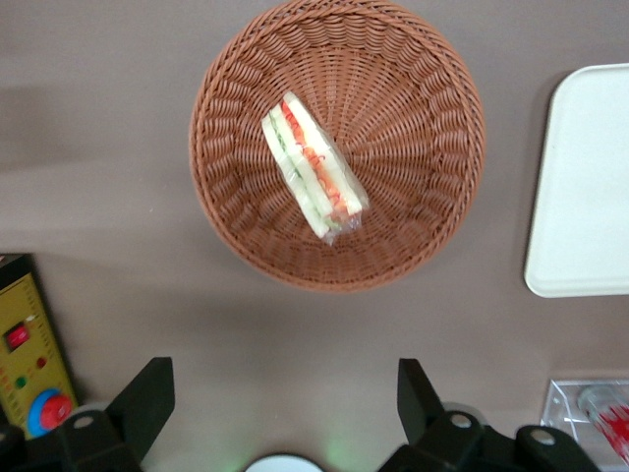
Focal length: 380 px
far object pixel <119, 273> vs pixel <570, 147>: Pixel <119, 273>.
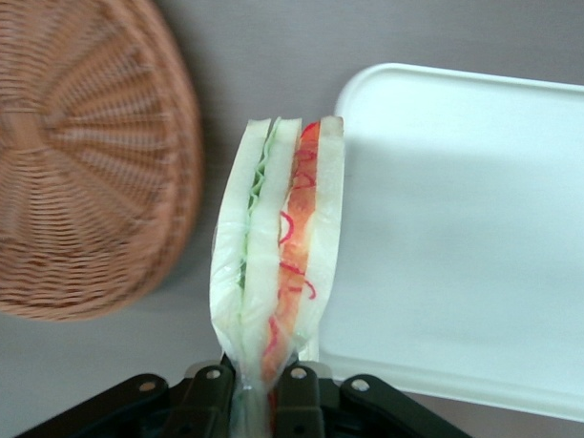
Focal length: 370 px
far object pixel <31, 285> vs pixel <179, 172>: Pixel <31, 285>.
